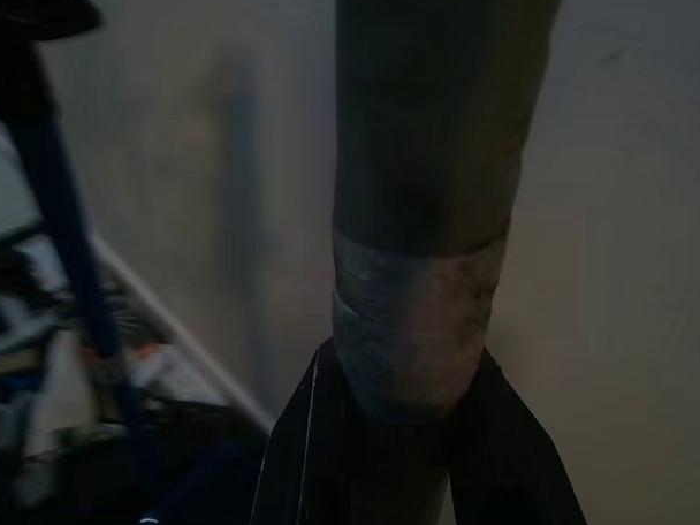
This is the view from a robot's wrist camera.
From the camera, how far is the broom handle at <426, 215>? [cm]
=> 5.7 centimetres from the camera.
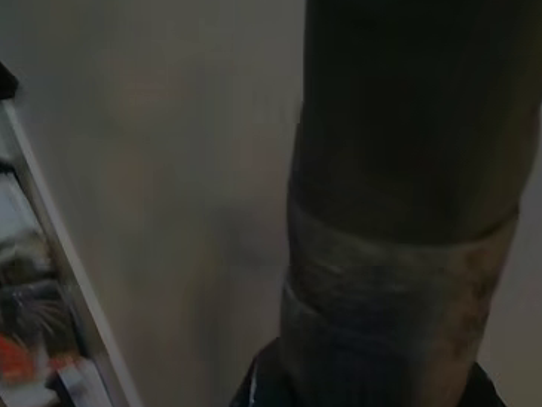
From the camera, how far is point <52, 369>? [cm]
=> 78.1 centimetres from the camera.
